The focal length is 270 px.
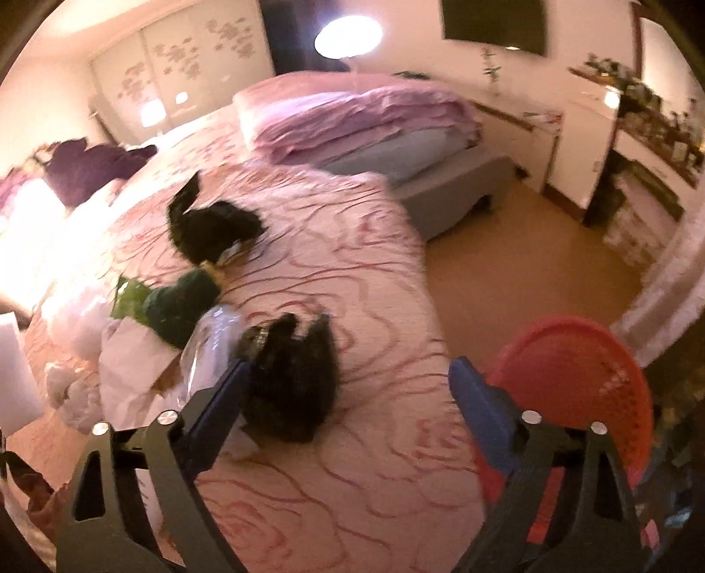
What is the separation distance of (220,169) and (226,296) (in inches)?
12.26

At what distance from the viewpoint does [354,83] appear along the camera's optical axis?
2.937 ft

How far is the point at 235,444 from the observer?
114 mm

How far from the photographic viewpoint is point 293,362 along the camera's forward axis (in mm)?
121

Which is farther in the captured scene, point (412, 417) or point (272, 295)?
point (272, 295)

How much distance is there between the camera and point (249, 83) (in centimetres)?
261.4

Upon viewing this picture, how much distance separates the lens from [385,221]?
23.5 cm

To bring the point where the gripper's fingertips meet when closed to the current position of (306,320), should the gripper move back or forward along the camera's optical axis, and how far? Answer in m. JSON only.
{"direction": "forward", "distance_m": 0.049}

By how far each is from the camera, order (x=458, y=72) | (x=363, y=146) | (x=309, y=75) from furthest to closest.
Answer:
1. (x=458, y=72)
2. (x=309, y=75)
3. (x=363, y=146)

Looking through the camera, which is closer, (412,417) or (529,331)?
(412,417)

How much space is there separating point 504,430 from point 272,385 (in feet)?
0.322

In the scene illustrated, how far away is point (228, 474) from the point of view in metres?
0.117

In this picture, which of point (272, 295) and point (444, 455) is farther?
point (272, 295)

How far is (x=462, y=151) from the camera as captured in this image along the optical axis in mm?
942

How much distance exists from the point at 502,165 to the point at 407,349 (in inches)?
45.24

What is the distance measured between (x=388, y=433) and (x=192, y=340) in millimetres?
120

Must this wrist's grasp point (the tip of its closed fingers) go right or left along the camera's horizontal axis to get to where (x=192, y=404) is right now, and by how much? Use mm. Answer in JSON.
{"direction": "left", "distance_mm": 55}

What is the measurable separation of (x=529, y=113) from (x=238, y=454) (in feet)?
6.097

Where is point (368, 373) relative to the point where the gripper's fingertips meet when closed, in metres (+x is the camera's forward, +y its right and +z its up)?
(0.022, 0.010, -0.011)

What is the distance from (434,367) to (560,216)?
150.0 cm

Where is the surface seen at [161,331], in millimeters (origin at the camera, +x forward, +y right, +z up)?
(155, -131, -29)

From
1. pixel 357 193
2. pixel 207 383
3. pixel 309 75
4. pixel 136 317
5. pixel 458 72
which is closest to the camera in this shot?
pixel 207 383

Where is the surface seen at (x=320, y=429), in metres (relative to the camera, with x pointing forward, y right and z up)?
(0.134, -0.016, -0.075)

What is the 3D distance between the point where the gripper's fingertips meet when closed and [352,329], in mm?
43

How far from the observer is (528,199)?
118.5cm

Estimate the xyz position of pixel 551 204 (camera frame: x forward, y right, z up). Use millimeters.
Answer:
(1158, 1127, 484)

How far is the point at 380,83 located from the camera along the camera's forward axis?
0.879 metres
